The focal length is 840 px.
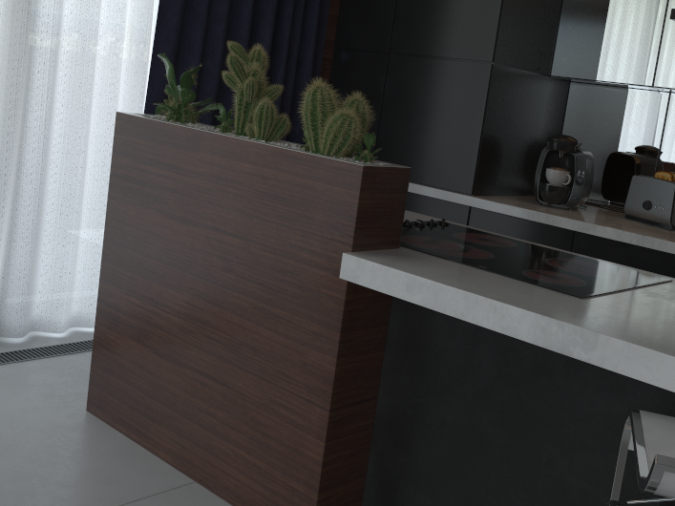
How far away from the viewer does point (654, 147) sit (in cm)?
366

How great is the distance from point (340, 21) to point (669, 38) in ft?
4.99

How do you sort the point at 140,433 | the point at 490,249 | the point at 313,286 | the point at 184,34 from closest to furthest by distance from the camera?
the point at 313,286 → the point at 490,249 → the point at 140,433 → the point at 184,34

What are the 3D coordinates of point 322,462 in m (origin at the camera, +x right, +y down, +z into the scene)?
(-0.03, 0.50, 2.06)

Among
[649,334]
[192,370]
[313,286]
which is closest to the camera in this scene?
[649,334]

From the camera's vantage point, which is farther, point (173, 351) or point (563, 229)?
point (563, 229)

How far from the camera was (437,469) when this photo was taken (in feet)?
6.72

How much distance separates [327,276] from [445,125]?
5.82 ft

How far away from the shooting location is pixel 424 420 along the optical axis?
2067 mm

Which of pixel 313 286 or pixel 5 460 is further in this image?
pixel 5 460

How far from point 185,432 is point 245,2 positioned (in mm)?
2015

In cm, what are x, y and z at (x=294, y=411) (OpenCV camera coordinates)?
(-10, 39, 212)

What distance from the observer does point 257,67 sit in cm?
230

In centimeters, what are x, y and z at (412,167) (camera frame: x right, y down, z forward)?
(34, -38, 375)

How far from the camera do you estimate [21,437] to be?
2.55m

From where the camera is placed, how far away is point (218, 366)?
7.62ft

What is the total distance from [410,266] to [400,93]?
204cm

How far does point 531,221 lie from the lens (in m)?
3.35

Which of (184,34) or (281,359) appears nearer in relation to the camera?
(281,359)

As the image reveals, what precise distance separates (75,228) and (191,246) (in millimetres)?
1191

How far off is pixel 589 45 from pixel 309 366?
229 cm

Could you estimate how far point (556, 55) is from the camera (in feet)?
12.3

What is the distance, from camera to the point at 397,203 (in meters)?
2.05
